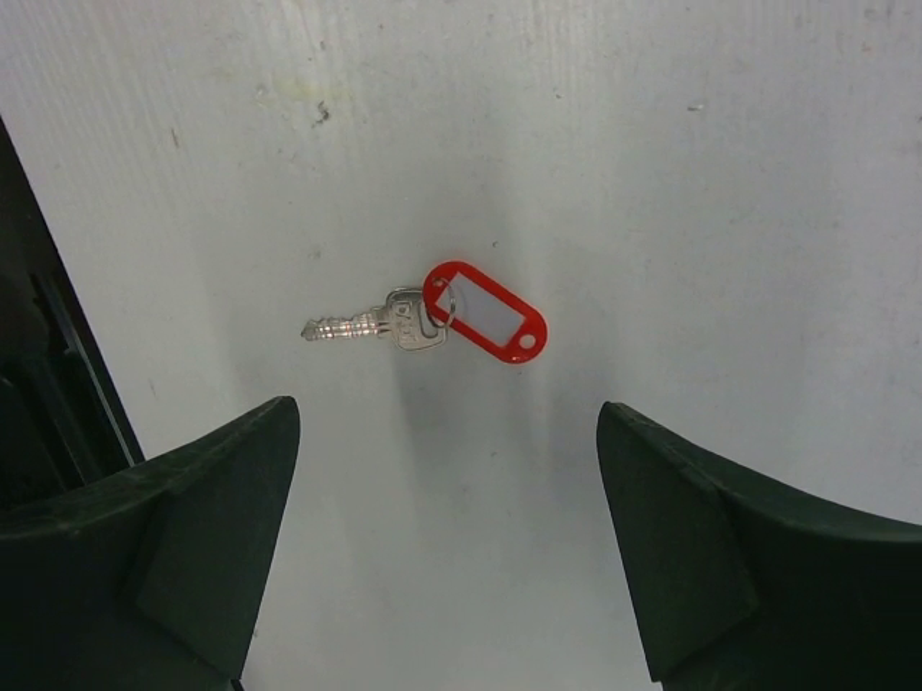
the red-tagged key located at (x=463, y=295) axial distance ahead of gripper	6 cm.
